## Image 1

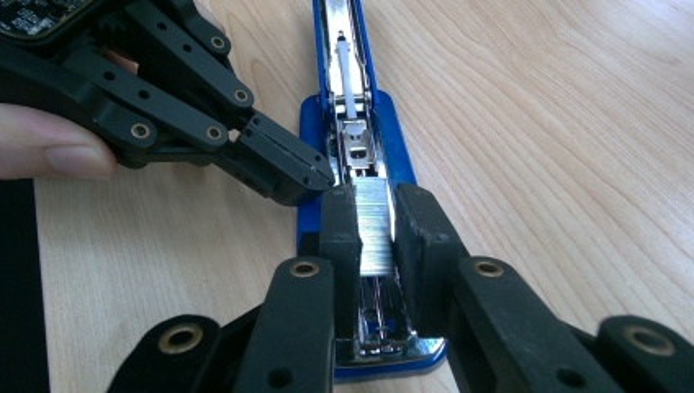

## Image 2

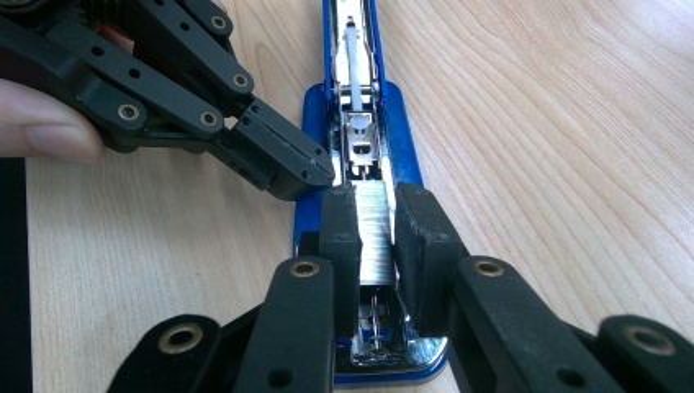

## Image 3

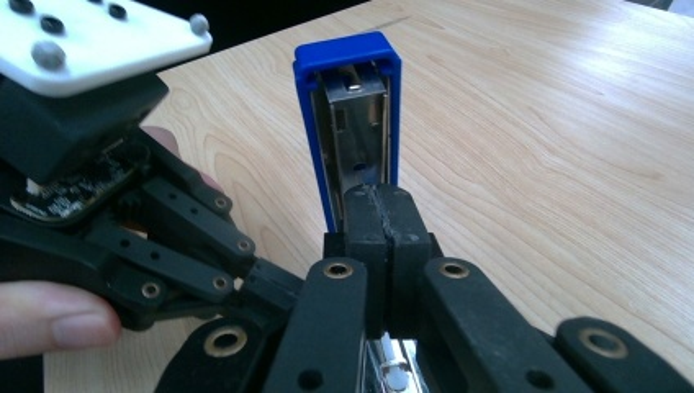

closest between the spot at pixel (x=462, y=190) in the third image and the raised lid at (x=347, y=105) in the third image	The raised lid at (x=347, y=105) in the third image
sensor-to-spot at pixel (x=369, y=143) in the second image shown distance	5.1 inches
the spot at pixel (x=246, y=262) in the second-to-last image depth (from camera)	5.8 inches
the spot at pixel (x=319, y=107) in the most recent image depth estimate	3.7 inches
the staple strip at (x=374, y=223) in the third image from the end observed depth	3.9 inches
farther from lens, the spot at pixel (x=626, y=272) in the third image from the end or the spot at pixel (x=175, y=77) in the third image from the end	The spot at pixel (x=626, y=272) in the third image from the end
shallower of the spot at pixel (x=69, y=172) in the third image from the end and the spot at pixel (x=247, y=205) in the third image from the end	The spot at pixel (x=69, y=172) in the third image from the end
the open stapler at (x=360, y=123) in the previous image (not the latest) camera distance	5.4 inches
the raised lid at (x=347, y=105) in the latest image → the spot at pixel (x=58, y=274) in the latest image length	3.9 inches
